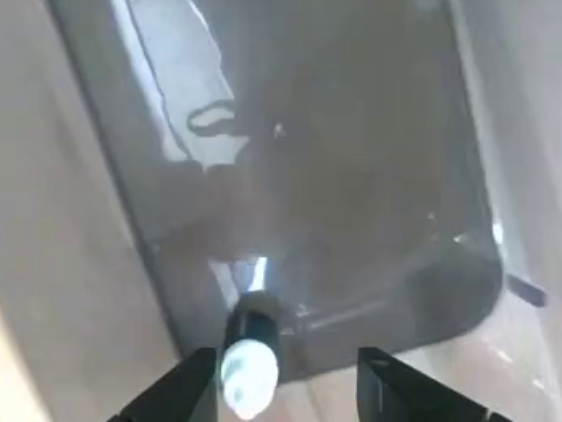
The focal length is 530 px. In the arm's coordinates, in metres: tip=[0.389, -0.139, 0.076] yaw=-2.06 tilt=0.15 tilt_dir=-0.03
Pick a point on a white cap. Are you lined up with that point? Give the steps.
White cap: pixel (251, 358)
Spot straight below the gripper: (287, 278)
Gap right in the picture ≈ -0.011 m
Gap up in the picture ≈ -0.013 m
Picture right, in the arm's axes = (cos(yaw), sin(yaw)) = (cos(-2.06), sin(-2.06)) = (-0.470, -0.883)
Picture up, in the arm's axes = (-sin(yaw), cos(yaw)) = (0.883, -0.470)
Move = gap right · picture right + gap up · picture up = -0.011 · (-0.470, -0.883) + (-0.013) · (0.883, -0.470) = (-0.006, 0.016) m
Goal = tip + move = (0.389, -0.139) + (-0.006, 0.016) = (0.383, -0.123) m
Distance to move = √((-0.006)² + 0.016²) = 0.017 m
Lined up (within 0.02 m)? 0.017 < 0.02, so yes
